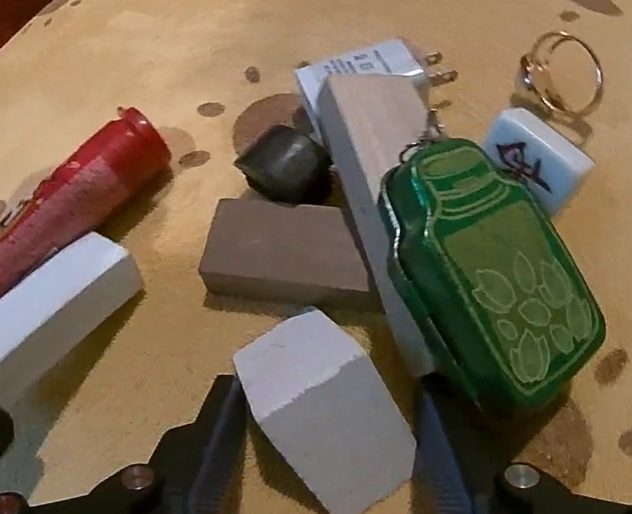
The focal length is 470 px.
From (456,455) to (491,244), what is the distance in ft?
0.152

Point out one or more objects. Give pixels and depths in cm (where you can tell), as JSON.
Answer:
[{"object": "mahjong tile", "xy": [537, 159], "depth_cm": 11.3}, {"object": "green jar-shaped tin", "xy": [491, 277], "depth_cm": 9.7}, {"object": "long pale block", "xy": [369, 155], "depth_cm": 12.4}, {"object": "brown block", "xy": [282, 254], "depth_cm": 13.7}, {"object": "small grey block", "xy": [327, 403], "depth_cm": 10.0}, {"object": "key ring", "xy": [564, 71]}]

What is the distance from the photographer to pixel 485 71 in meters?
0.180

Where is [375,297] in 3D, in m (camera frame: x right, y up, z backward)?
(0.017, -0.011, -0.130)

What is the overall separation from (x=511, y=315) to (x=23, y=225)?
0.502 feet

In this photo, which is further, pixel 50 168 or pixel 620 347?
pixel 50 168

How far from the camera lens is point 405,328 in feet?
0.377

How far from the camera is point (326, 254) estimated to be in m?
0.135

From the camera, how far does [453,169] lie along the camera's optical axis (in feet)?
0.347

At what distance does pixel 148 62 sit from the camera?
220mm

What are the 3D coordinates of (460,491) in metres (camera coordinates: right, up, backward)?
(0.027, -0.044, -0.077)

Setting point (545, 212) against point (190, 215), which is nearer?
point (545, 212)

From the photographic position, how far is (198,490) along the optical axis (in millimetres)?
76

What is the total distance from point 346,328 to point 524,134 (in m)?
0.075

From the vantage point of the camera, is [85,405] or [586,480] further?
[85,405]

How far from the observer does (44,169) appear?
0.196 m

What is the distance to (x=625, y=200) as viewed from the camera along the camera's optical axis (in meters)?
0.142
